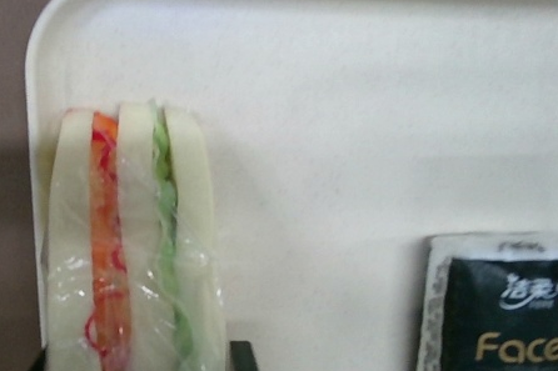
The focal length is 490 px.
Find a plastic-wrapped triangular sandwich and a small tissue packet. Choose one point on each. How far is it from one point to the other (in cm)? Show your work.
Plastic-wrapped triangular sandwich: pixel (135, 311), depth ≈ 13.3 cm
Small tissue packet: pixel (507, 335), depth ≈ 17.5 cm
Difference in the image plane ≈ 12.9 cm
Depth difference = 17.5 − 13.3 = 4.2 cm
Total distance = √(difference in the image plane² + depth difference²) = √(12.9² + 4.2²) = 13.6 cm
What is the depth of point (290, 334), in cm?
19.7
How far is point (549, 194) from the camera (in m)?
0.191
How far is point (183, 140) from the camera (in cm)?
15.3
